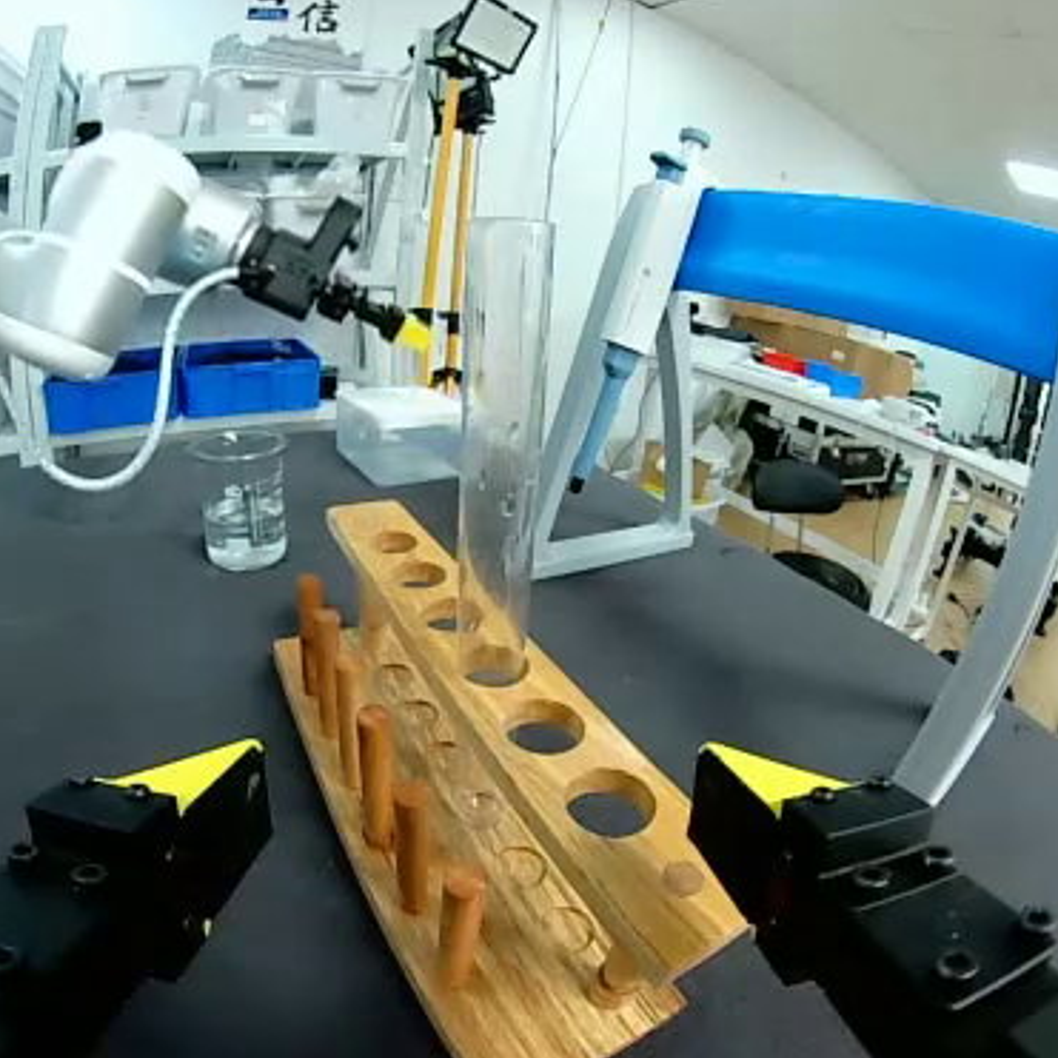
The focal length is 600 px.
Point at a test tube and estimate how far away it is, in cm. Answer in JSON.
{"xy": [509, 246], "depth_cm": 13.0}
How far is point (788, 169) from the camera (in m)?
2.952
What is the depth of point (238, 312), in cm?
201.8
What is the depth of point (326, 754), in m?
0.230
